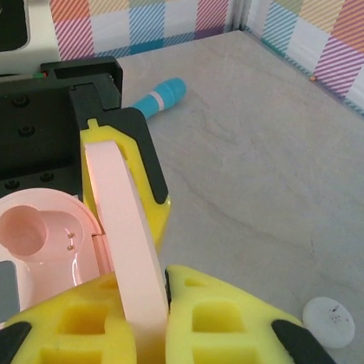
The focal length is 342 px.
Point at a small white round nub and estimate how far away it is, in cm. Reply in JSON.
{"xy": [329, 321], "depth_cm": 34.7}
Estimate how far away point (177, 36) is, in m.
0.837
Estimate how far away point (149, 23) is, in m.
0.780
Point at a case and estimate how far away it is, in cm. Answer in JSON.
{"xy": [125, 251], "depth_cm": 6.6}
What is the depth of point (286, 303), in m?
0.380
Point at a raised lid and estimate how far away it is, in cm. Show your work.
Position in the image: (121, 225)
Edges: (103, 142), (157, 344)
Size in pixels = sqrt((157 - 103)^2 + (344 - 142)^2) = 209 px
Real size: about 4.4 cm
Distance = focal length * real size / size in pixels = 342 * 4.4 / 209 = 7.2 cm
